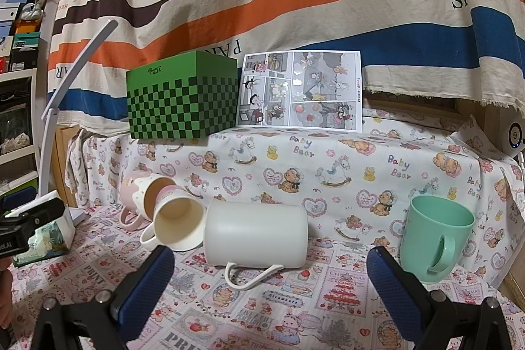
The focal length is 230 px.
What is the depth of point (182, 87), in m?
0.299
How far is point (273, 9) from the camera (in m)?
0.348
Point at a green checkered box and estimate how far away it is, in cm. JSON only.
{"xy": [185, 95], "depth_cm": 30.2}
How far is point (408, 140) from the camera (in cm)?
31.3
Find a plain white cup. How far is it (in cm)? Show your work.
Pixel: (245, 235)
Edge pixels: (204, 243), (307, 250)
Size in pixels = sqrt((307 - 204)**2 + (250 - 243)**2) = 103 px
Real size ~ 11.0 cm
Depth = focal length * real size / size in pixels = 230 * 11.0 / 103 = 24.6 cm
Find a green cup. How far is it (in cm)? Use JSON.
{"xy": [439, 225], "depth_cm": 18.5}
